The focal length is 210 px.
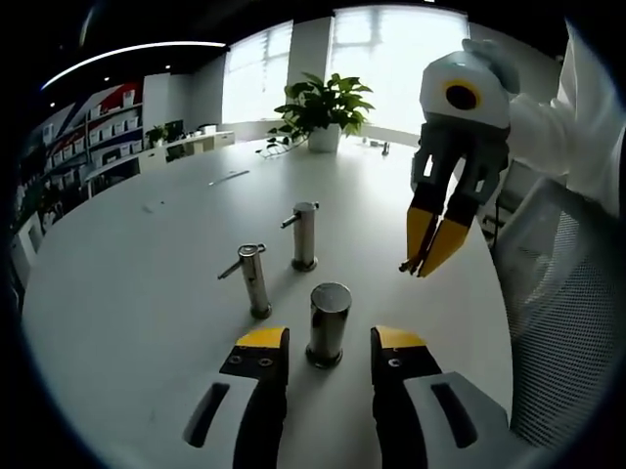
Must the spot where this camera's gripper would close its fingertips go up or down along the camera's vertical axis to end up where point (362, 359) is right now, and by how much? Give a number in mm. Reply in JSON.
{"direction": "down", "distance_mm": 27}

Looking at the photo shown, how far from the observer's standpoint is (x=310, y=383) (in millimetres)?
112

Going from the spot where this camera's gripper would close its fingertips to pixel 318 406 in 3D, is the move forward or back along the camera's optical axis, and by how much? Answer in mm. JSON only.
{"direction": "back", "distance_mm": 18}

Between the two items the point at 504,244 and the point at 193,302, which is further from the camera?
the point at 504,244

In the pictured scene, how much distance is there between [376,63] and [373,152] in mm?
1915

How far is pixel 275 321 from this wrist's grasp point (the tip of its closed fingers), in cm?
5.7

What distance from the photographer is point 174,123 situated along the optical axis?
7.935ft

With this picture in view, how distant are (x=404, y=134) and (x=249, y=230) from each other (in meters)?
2.434

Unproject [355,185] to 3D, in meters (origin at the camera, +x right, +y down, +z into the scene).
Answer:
(0.066, -0.123, 0.457)

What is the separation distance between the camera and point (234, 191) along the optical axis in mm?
389

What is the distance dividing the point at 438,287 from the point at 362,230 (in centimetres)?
13.1

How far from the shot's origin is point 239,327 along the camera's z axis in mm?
142

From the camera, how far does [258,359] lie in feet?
0.250

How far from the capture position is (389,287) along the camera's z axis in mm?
193

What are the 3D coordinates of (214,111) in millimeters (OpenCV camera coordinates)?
(-2350, -2684, 3291)

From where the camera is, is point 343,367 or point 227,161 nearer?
point 343,367

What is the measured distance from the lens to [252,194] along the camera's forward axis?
37.1cm

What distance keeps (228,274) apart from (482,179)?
195 mm

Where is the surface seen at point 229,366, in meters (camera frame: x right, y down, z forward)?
(-0.040, 0.053, 0.067)

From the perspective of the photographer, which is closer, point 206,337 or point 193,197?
point 206,337

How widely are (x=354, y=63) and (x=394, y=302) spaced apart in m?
2.852

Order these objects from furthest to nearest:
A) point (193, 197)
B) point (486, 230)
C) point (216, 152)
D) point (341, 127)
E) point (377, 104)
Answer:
1. point (377, 104)
2. point (486, 230)
3. point (216, 152)
4. point (341, 127)
5. point (193, 197)

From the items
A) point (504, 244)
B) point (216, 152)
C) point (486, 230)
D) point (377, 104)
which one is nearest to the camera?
point (504, 244)

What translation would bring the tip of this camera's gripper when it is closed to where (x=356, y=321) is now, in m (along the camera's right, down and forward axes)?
(0.021, 0.008, 0.043)

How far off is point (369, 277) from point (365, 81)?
2.683 meters

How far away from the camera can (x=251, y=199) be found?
0.351 metres

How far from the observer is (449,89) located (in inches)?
3.86
